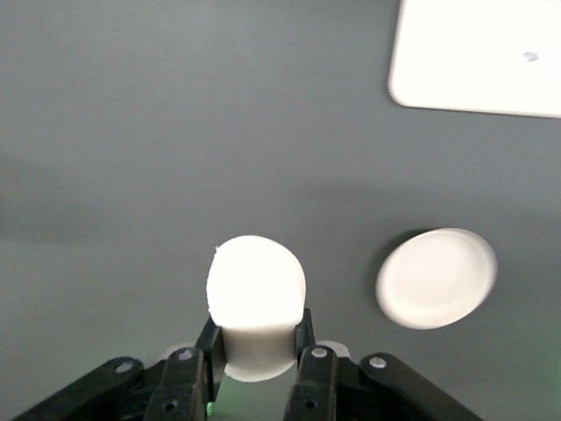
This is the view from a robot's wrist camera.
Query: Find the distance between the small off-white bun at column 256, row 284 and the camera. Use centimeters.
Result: Depth: 14 centimeters.
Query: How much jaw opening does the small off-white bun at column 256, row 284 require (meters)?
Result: Around 0.04 meters, I'd say.
